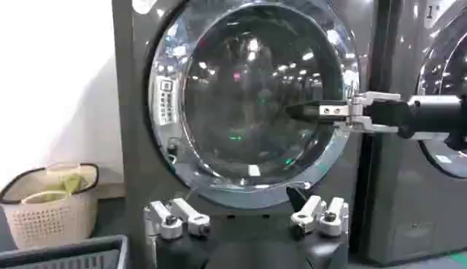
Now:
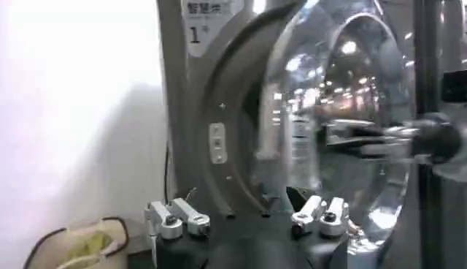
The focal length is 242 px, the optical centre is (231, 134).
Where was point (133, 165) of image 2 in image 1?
[113, 118]
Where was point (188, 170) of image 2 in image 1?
[131, 120]
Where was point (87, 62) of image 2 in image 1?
[69, 10]
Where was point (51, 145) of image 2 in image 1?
[33, 90]
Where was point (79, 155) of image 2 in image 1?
[61, 102]
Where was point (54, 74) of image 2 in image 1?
[35, 19]
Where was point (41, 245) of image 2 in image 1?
[19, 179]
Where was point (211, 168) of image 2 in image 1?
[151, 121]
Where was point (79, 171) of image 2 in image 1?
[60, 117]
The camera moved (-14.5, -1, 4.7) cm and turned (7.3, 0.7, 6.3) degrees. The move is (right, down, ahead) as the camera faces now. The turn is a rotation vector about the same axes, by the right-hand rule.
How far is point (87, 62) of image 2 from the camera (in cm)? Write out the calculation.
Same point in image 1: (69, 10)
Lens distortion: small
Without the rotation = (69, 10) rotated by (-7.3, -0.7, -6.3) degrees = (62, 63)
Parallax in x = 62 − 87 = -25 px
Pixels from centre = 62 − 231 = -169 px
Depth = (focal length × move right − pixels from centre × move ahead) ÷ parallax = (242 × (-14.5) − (-169) × 4.7) ÷ (-25) = (-3509 − (-794.3)) ÷ (-25) = -2714.7 ÷ (-25) = 108.6 cm
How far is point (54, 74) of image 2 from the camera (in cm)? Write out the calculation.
Same point in image 1: (35, 19)
Lens distortion: small
Without the rotation = (35, 19) rotated by (-7.3, -0.7, -6.3) degrees = (30, 75)
Parallax in x = 30 − 54 = -24 px
Pixels from centre = 30 − 231 = -201 px
Depth = (focal length × move right − pixels from centre × move ahead) ÷ parallax = (242 × (-14.5) − (-201) × 4.7) ÷ (-24) = (-3509 − (-944.7)) ÷ (-24) = -2564.3 ÷ (-24) = 106.8 cm
